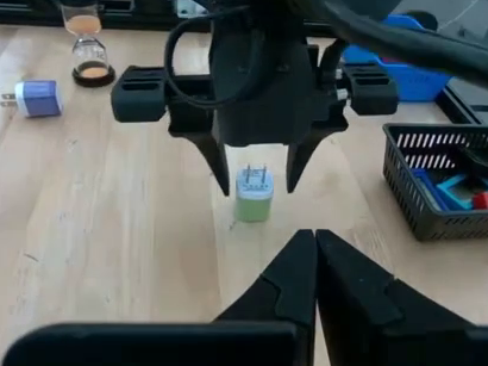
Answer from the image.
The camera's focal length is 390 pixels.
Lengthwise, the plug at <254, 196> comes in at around 0.045 meters.
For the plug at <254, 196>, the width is 0.029 meters.
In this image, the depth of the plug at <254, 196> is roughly 0.303 meters.
